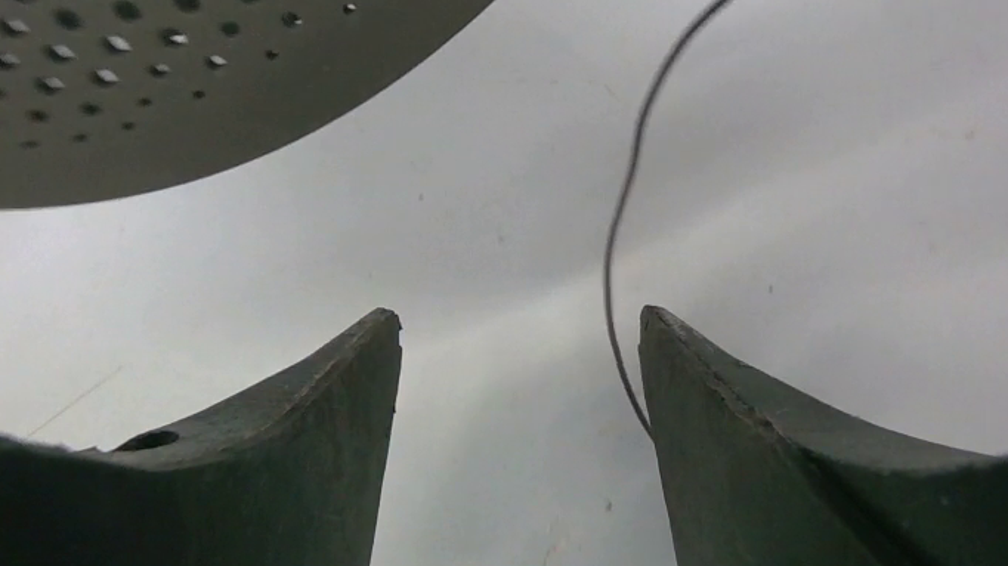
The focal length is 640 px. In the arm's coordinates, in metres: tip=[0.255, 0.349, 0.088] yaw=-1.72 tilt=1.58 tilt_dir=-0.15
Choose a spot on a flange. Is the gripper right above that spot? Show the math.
Flange: at (184, 24)
Going straight down, the gripper lands at: (536, 447)
Gap right in the image: about -0.030 m
Gap up in the image: about -0.019 m, ignoring height (the point only appears above the landing spot because of the viewpoint)
Image right, in the arm's axes = (cos(yaw), sin(yaw)) = (cos(-1.72), sin(-1.72)) = (-0.149, -0.989)
Image up, in the arm's axes = (-sin(yaw), cos(yaw)) = (0.989, -0.149)
Move = gap right * image right + gap up * image up = -0.030 * (-0.149, -0.989) + (-0.019) * (0.989, -0.149) = (-0.014, 0.033) m
Goal = tip + move = (0.255, 0.349) + (-0.014, 0.033) = (0.241, 0.382) m
Length of the move = sqrt((-0.014)^2 + 0.033^2) = 0.036 m
Lined up (within 0.02 m)? 0.036 >= 0.02, so no
